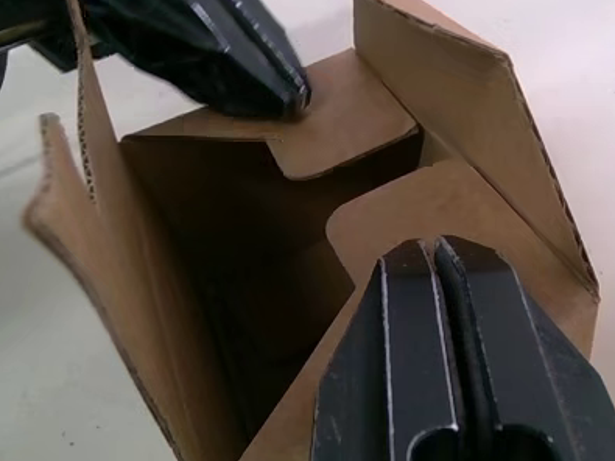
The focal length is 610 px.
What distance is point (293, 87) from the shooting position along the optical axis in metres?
0.14

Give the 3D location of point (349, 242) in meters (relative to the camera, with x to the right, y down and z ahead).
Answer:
(0.008, 0.002, 0.121)

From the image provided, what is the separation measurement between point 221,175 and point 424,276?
0.09 m

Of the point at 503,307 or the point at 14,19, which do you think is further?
the point at 14,19

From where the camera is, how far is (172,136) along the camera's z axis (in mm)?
152

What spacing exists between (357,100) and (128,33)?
56 millimetres

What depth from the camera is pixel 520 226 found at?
0.11 m

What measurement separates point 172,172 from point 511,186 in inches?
3.29

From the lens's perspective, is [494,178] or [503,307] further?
[494,178]

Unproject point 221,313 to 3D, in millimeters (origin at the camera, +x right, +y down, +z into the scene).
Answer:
(-23, 22, 168)

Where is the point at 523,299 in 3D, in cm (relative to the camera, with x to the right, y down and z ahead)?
(2.6, 0.8, 7.1)

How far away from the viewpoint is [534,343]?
6.4cm

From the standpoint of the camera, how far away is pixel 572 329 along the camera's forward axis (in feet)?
0.31

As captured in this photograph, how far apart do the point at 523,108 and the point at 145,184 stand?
0.10 meters

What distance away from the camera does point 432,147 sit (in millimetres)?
139

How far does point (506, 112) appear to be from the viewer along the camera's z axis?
0.10 metres

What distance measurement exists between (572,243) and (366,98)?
2.59 inches

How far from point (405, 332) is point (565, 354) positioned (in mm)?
18

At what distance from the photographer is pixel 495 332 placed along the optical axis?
0.215ft

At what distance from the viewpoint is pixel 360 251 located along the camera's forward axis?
4.67 inches
